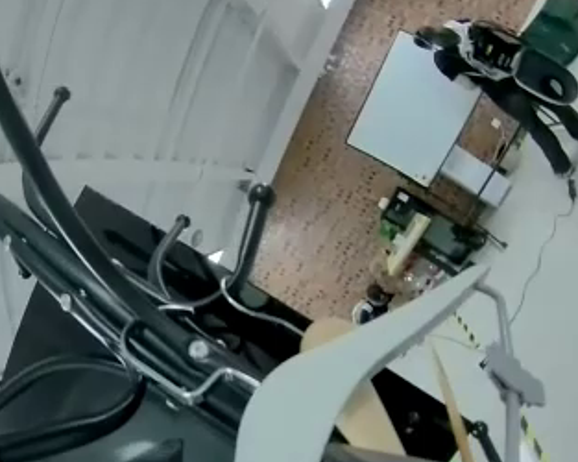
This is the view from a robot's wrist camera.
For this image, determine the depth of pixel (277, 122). roughly 371.9 centimeters
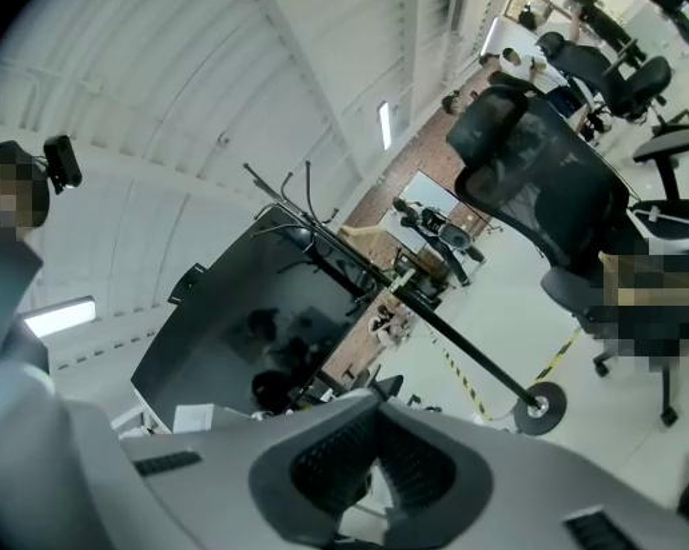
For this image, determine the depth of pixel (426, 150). roughly 386.0 centimeters
